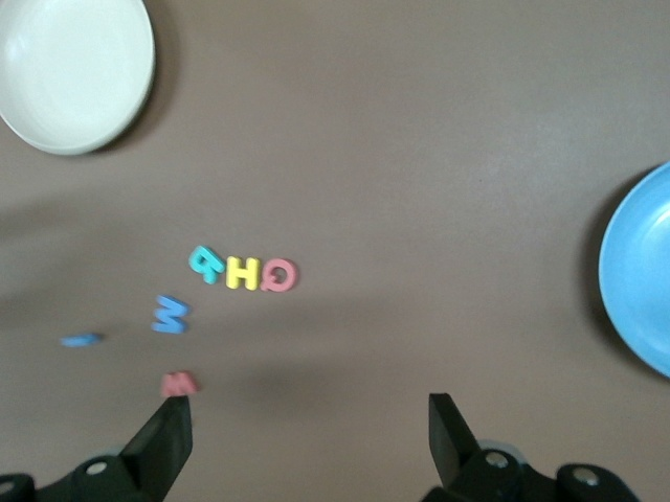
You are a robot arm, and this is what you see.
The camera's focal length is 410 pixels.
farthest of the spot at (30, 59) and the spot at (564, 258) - the spot at (30, 59)
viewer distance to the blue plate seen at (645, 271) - 13.4 inches
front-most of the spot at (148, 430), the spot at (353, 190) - the spot at (148, 430)
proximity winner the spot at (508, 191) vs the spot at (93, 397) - the spot at (508, 191)
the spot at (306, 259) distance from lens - 15.8 inches
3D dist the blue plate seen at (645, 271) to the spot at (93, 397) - 22.4 inches
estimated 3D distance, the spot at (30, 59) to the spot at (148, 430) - 19.7 inches
